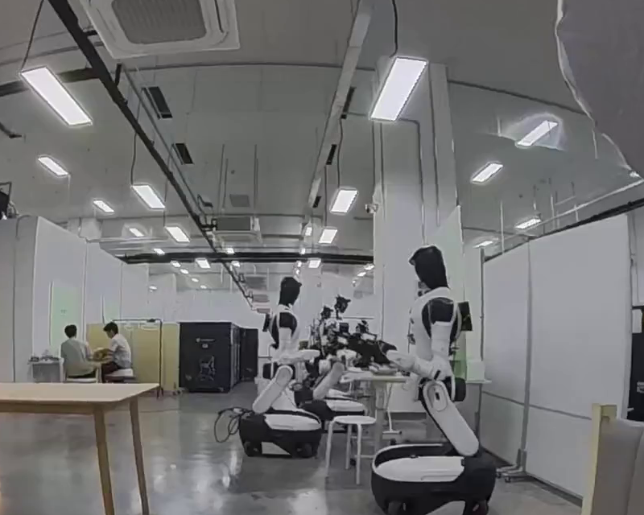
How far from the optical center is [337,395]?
203.44 inches

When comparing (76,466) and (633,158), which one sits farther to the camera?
(76,466)

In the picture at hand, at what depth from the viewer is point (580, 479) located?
2.344m

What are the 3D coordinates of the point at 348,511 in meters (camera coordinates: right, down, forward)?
(0.171, 1.457, 2.357)

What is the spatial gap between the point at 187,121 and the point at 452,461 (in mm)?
7118

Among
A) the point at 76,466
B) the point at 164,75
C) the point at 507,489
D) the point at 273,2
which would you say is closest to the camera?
the point at 507,489

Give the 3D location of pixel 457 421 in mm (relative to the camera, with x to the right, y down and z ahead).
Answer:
(783, 890, 2394)

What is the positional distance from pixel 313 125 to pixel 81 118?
4247 millimetres

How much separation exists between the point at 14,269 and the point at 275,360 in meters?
5.134

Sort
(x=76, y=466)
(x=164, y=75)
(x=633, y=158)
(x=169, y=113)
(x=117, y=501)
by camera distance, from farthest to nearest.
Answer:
(x=169, y=113)
(x=164, y=75)
(x=76, y=466)
(x=117, y=501)
(x=633, y=158)

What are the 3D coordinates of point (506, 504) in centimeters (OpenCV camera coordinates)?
(118.7, 144.8, 238.7)

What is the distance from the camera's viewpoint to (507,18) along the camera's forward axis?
519.9cm

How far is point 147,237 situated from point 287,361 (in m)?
5.652

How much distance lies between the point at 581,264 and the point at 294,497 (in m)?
2.406

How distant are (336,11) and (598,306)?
4.626 metres

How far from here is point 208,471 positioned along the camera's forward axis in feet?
10.335

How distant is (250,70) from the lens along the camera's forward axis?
21.894 feet

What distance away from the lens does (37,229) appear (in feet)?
20.990

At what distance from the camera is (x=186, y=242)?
329.21 inches

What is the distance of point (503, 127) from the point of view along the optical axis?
7.526 metres

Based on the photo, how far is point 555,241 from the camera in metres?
3.010

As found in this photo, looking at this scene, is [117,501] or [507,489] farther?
[507,489]

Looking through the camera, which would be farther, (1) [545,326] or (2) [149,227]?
(2) [149,227]
